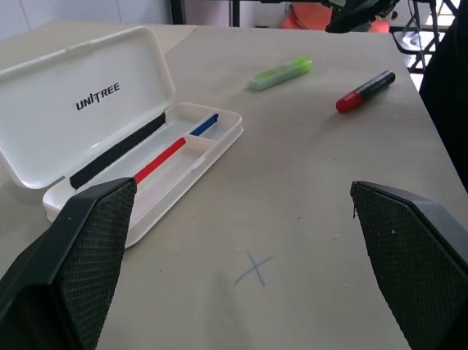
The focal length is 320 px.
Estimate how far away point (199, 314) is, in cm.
17.0
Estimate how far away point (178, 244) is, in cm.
20.9
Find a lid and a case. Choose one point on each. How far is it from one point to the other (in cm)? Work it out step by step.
Lid: pixel (52, 111), depth ≈ 23.9 cm
Case: pixel (74, 119), depth ≈ 25.6 cm
Gap in the image plane ≈ 0.9 cm
Depth gap = 25.6 − 23.9 = 1.7 cm
Distance = √(gap in the image plane² + depth gap²) = √(0.9² + 1.7²) = 1.9 cm
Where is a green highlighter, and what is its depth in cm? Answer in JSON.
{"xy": [300, 66], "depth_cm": 45.0}
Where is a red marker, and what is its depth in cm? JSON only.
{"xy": [360, 95], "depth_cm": 36.1}
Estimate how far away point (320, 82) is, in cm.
42.8
